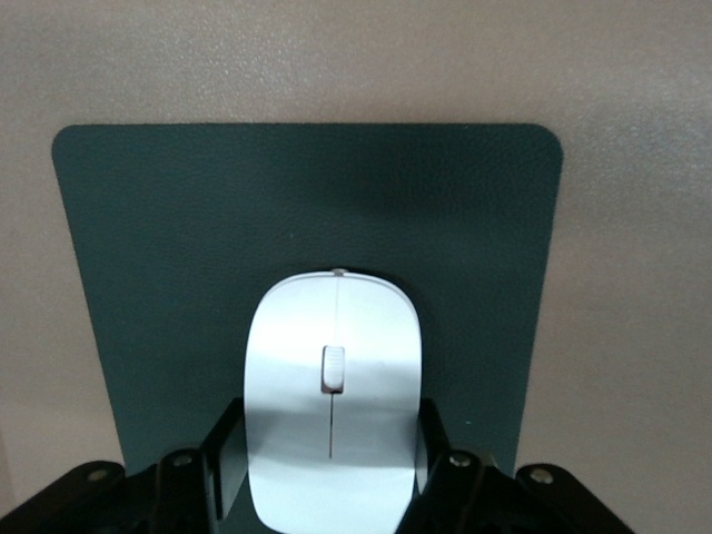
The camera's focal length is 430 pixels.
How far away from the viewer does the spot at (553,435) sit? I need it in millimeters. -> 164 millimeters
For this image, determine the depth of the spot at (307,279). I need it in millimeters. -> 134 millimeters
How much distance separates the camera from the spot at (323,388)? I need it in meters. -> 0.14 meters
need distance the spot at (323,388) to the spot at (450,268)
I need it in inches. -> 2 inches
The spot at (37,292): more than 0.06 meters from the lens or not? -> yes
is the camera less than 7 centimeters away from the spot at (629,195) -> no
